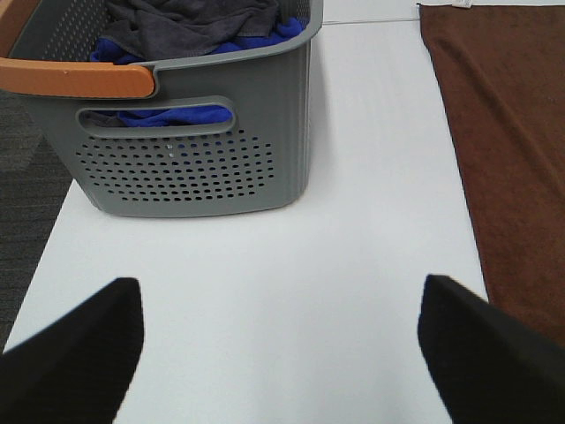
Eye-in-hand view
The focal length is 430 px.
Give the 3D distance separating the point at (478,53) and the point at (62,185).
about 55.4 inches
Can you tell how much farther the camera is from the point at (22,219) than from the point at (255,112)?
about 43.6 inches
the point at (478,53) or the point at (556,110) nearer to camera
the point at (556,110)
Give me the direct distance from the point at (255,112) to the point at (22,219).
about 54.9 inches
